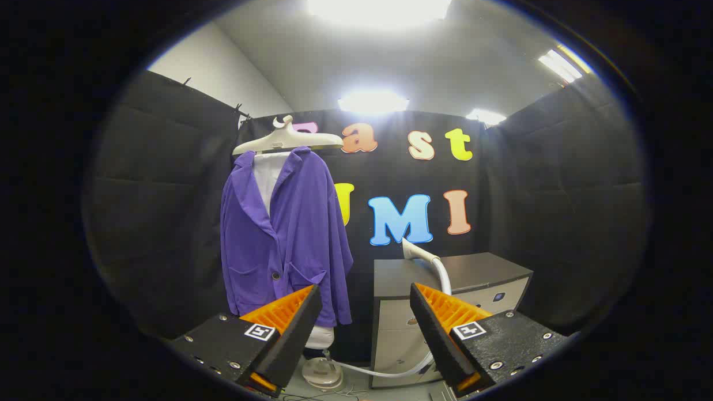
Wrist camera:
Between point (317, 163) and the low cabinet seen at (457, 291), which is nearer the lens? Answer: the low cabinet seen at (457, 291)
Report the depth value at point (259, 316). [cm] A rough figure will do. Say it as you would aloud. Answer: eight centimetres
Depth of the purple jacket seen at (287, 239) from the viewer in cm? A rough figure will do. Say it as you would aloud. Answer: forty-five centimetres
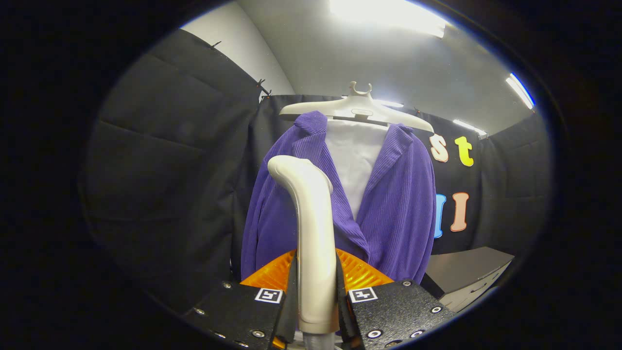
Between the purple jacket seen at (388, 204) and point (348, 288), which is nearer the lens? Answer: point (348, 288)
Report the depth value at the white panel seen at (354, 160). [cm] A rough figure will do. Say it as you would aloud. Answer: twenty-nine centimetres
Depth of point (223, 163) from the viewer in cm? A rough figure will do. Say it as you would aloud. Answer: seventy-four centimetres
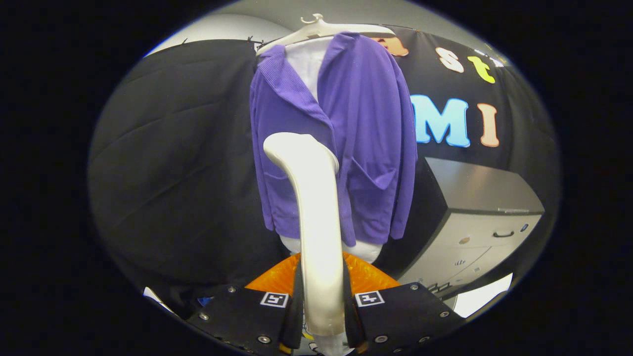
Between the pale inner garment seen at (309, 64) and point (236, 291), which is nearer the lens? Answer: point (236, 291)
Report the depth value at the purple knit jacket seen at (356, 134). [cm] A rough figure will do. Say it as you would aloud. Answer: twenty-eight centimetres
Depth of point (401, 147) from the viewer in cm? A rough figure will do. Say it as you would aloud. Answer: twenty-nine centimetres
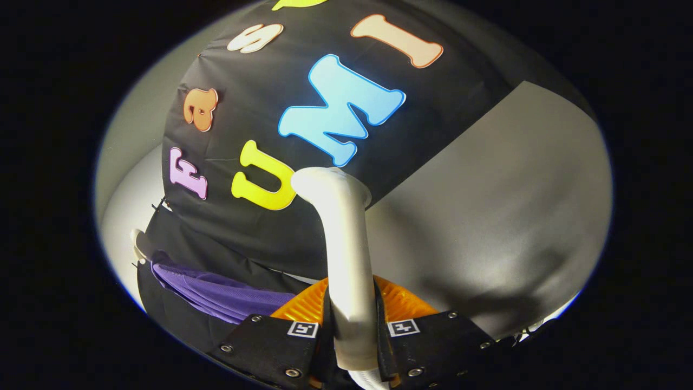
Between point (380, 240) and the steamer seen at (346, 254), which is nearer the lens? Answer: the steamer seen at (346, 254)
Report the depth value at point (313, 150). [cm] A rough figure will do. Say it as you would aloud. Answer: fifty-eight centimetres
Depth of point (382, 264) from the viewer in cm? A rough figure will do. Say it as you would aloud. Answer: twenty-five centimetres
